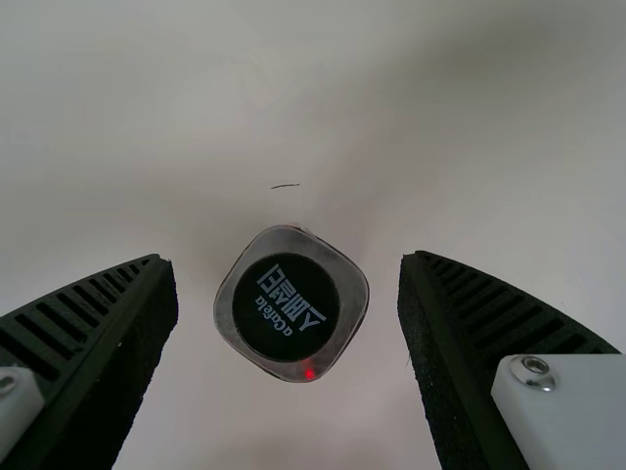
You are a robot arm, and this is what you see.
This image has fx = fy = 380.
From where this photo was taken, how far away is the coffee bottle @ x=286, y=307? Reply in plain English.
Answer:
The z-distance from the camera to the coffee bottle @ x=286, y=307 is 0.137 metres.
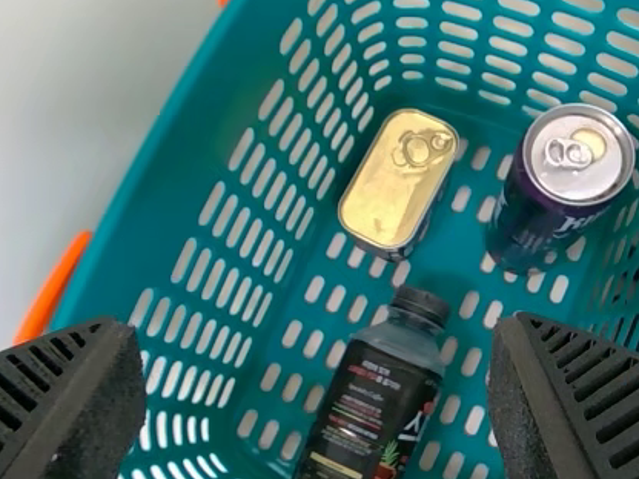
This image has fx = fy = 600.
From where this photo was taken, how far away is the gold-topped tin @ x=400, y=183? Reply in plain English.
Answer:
The z-distance from the camera to the gold-topped tin @ x=400, y=183 is 0.413 metres.
